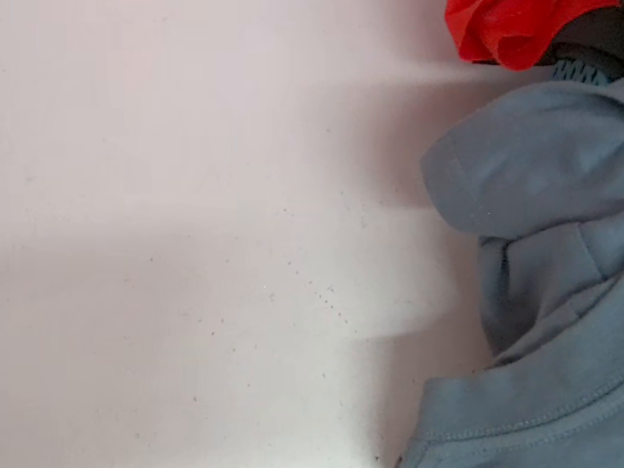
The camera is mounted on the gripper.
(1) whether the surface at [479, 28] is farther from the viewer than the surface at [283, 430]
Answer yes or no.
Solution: yes
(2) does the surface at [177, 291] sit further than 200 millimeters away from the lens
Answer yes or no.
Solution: yes
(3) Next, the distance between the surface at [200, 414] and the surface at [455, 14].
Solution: 252 millimeters
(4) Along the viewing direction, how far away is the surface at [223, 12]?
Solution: 404 millimeters
